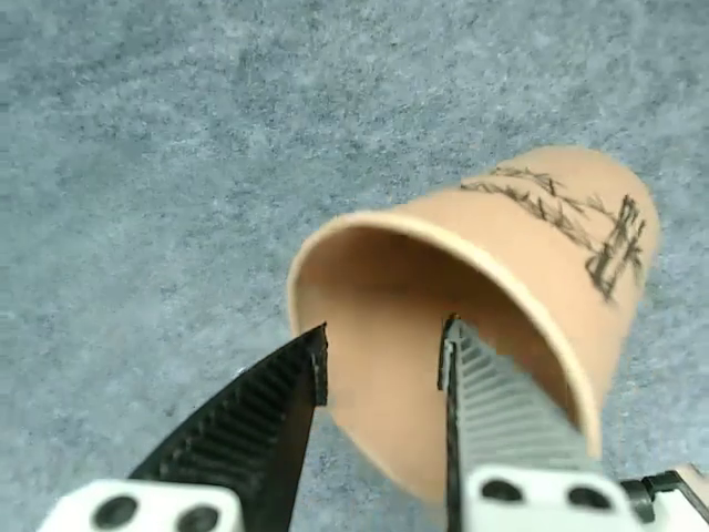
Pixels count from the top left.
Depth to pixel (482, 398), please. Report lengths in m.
About 0.099 meters.
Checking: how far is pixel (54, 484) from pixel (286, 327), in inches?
About 5.7 inches.
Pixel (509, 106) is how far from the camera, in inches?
About 6.2 inches.
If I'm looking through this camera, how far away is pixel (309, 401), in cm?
About 12.1 centimeters.
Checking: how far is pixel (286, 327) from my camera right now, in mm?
About 196 millimeters.
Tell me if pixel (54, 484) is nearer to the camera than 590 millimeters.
Yes.
